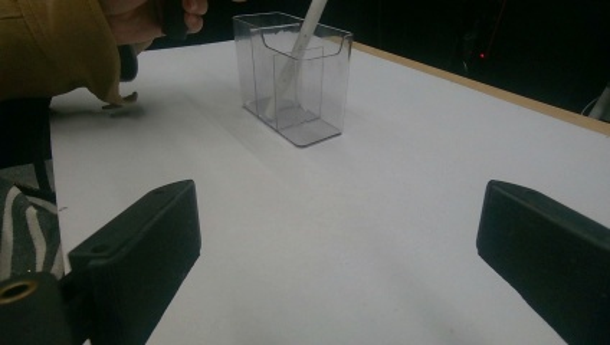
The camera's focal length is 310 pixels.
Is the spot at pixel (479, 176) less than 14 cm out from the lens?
no

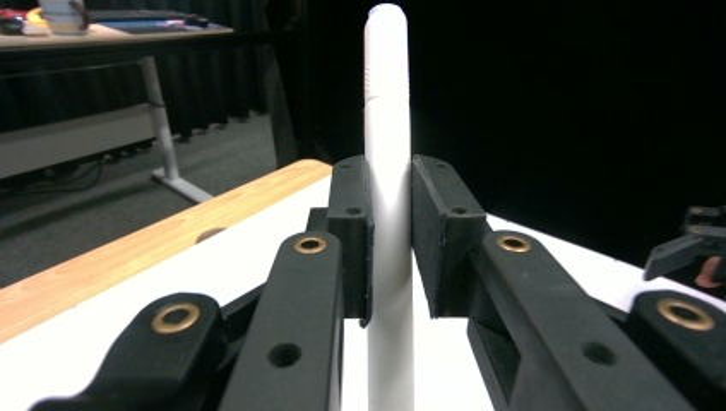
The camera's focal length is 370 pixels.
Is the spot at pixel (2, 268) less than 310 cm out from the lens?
yes

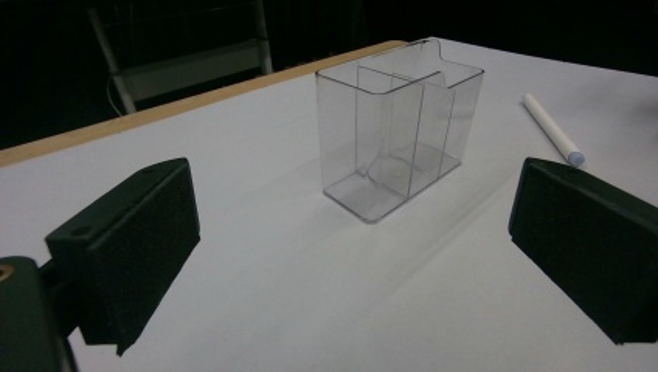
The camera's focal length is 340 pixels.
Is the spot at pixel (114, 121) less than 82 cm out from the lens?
yes

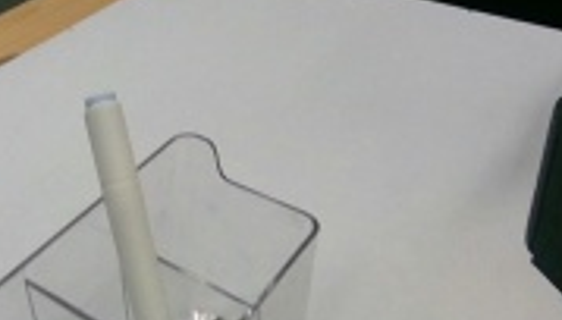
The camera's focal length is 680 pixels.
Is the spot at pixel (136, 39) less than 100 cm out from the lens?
yes

